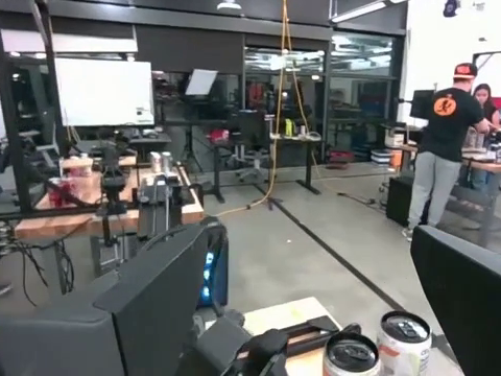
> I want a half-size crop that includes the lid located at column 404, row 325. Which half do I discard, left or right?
left
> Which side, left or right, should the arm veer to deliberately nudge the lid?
right
